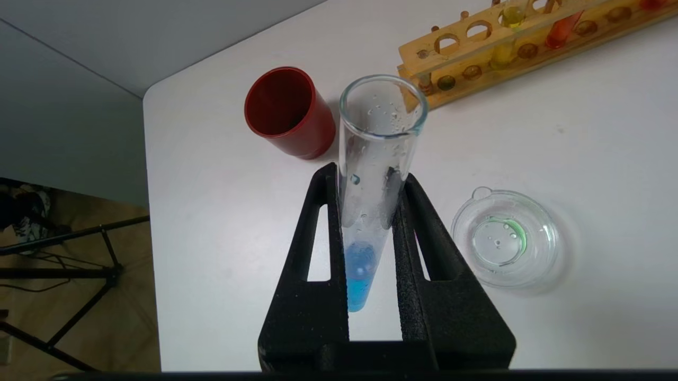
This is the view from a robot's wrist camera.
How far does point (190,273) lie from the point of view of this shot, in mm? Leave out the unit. 448
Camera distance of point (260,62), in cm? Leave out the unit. 49.7
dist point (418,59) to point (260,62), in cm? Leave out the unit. 26.4
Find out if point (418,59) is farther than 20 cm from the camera yes
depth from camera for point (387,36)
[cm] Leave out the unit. 44.1
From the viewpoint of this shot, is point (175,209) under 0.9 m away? yes
